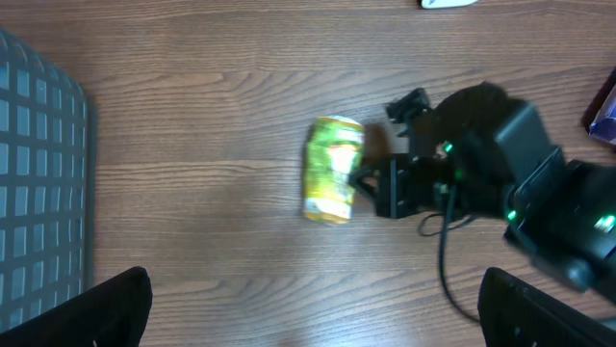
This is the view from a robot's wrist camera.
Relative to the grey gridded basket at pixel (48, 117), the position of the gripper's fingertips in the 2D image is lower.
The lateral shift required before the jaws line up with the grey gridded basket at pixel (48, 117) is 11 in to the left.
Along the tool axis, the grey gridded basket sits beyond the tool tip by 10 in.
